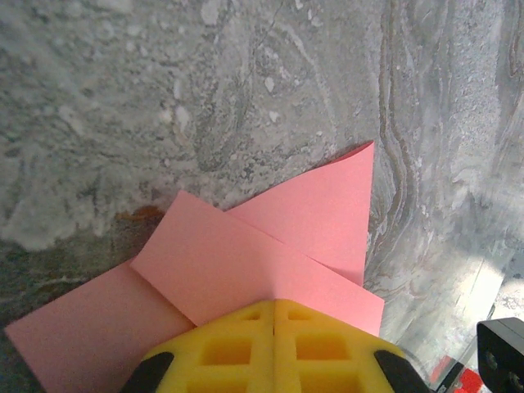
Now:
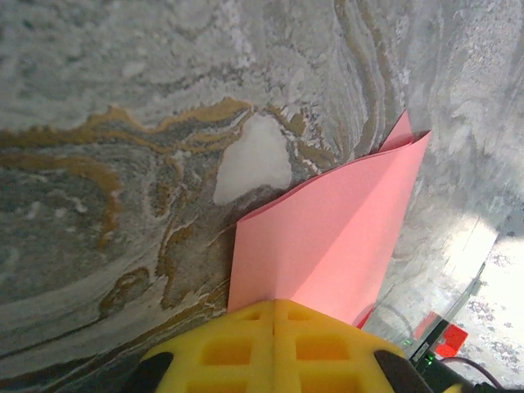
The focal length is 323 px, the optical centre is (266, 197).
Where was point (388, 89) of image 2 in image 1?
[408, 172]
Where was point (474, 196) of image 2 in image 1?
[477, 241]
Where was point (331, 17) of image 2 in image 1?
[377, 139]
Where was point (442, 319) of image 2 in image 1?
[457, 362]
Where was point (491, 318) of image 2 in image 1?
hidden
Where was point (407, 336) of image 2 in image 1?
[425, 374]
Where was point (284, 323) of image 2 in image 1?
on the gripper
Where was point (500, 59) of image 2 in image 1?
[486, 136]
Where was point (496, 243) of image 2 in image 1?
[503, 285]
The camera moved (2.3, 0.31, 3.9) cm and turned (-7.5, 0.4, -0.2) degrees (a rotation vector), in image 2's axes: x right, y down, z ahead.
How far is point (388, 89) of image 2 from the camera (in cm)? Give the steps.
In image 1: (408, 172)
Lens distortion: small
With the camera's turn undone = (408, 172) rotated by (7.5, -0.4, 0.2) degrees = (408, 129)
Parallax in y = 129 - 89 = 40 px
Pixels from centre = 129 - 197 = -68 px
Depth = (focal length * move down - pixels from centre * move ahead) / parallax = (323 * 0.31 - (-68) * 3.9) / 40 = (100.13 - (-265.2)) / 40 = 365.33 / 40 = 9.1 cm
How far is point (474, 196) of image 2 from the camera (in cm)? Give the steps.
In image 1: (477, 241)
Lens distortion: small
With the camera's turn undone = (477, 241) rotated by (7.5, -0.4, 0.2) degrees = (472, 199)
Parallax in y = 199 - 196 = 3 px, too small to triangulate
Estimated depth: about 24.7 cm
